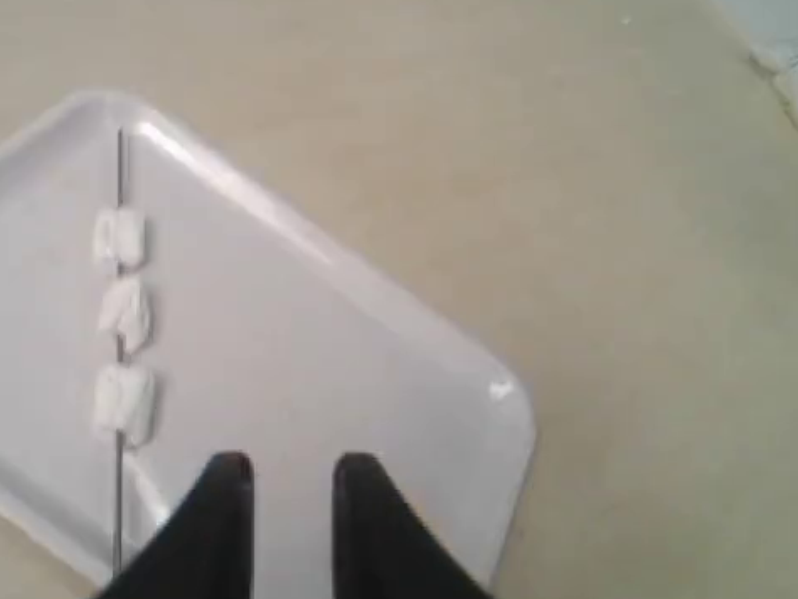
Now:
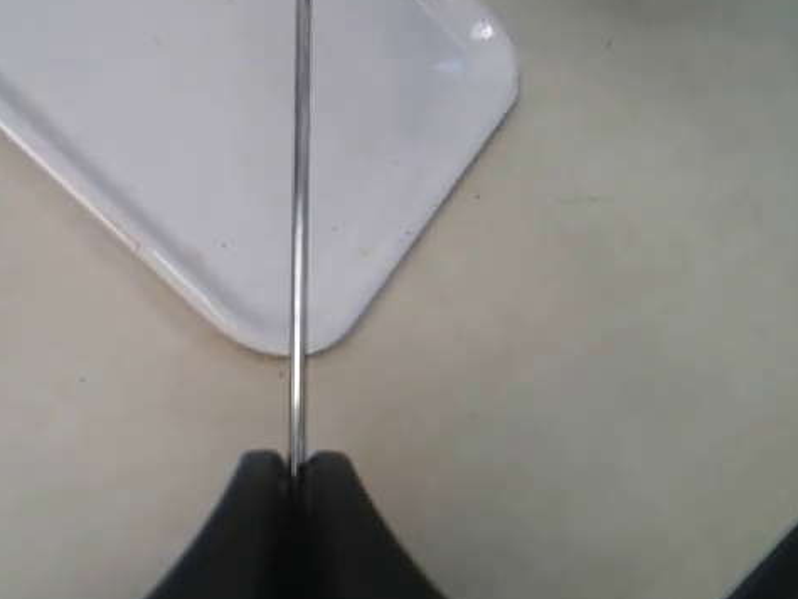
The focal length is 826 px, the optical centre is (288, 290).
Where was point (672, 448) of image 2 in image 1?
out of view
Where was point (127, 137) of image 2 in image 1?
hidden
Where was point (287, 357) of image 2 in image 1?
out of view
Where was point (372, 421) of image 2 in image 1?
out of view
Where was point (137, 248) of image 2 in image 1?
out of view
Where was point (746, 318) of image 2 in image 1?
[763, 593]
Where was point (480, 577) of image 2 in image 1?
out of view
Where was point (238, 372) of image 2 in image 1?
out of view
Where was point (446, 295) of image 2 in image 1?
out of view
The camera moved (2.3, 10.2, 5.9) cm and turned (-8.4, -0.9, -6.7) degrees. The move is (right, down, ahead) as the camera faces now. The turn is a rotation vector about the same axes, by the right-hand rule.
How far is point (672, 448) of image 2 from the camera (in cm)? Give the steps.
Same point in image 1: out of view, so can't triangulate
Estimated depth ≈ 31.4 cm
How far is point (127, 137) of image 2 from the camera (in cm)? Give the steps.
Same point in image 1: hidden, so can't triangulate
Estimated depth ≈ 24.4 cm
